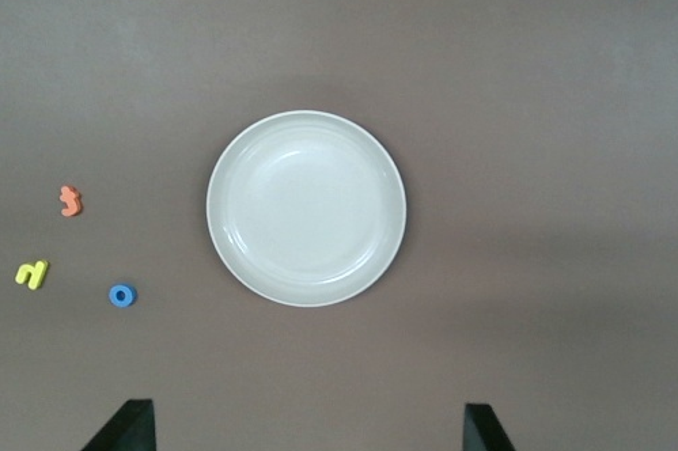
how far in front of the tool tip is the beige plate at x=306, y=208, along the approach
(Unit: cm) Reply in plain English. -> The beige plate is 38.3 cm ahead.
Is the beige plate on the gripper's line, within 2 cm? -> no
